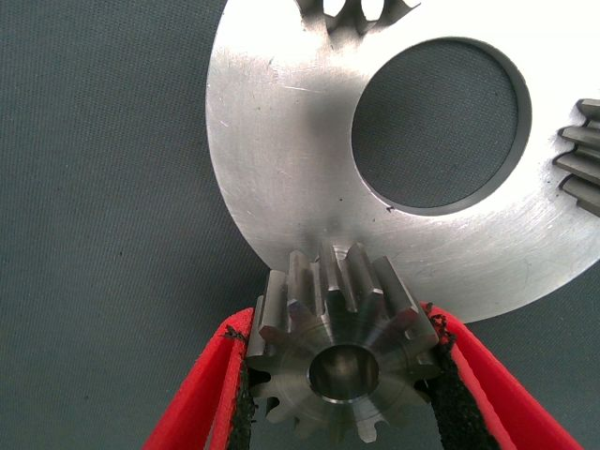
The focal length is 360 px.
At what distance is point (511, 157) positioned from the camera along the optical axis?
10.9cm

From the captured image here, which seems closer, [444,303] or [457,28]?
[457,28]

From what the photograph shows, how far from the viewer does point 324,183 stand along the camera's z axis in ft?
0.365

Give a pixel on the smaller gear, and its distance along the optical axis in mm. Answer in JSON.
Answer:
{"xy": [338, 367], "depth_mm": 81}

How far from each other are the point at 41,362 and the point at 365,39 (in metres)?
0.179

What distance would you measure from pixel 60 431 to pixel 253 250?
13.9cm

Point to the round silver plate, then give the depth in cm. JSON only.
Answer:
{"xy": [281, 169], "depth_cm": 11.0}

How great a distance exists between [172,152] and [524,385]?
165 millimetres

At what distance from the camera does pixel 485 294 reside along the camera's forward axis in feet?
0.400

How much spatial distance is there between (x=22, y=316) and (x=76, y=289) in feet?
0.096

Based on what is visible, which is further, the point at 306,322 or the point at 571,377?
the point at 571,377

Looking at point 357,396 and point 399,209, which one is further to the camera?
point 399,209

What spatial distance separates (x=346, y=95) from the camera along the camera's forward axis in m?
0.102

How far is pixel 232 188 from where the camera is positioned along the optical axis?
0.114 m

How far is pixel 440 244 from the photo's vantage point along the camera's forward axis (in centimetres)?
11.6

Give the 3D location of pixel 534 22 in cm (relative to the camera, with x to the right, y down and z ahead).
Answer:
(5.9, -5.1, 9.2)

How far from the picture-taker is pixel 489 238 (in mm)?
115

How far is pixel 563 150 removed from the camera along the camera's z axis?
10.3 centimetres

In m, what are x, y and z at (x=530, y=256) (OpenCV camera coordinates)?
(0.073, 0.012, 0.116)
